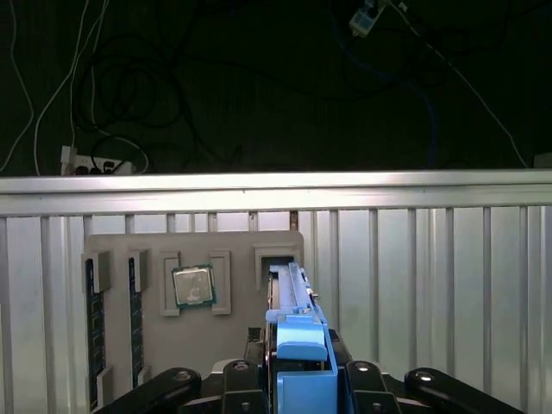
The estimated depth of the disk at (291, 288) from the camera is 192 millimeters.
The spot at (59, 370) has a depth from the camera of 329 millimeters.
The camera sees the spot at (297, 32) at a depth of 1171 millimeters.
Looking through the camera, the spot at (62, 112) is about 1141 millimeters away.
